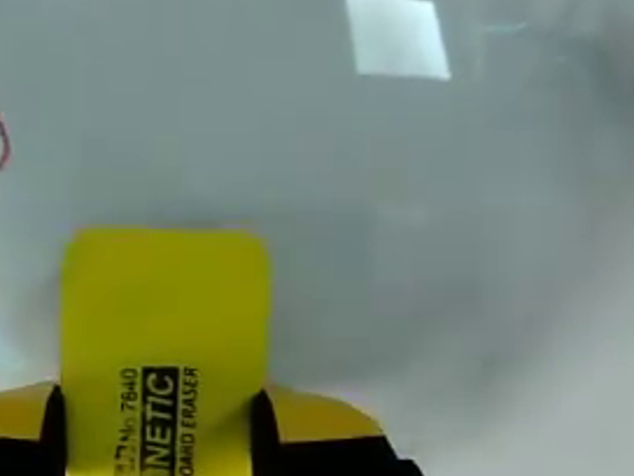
Point to a yellow eraser, then give the depth in millimeters. (164, 311), 99 millimetres
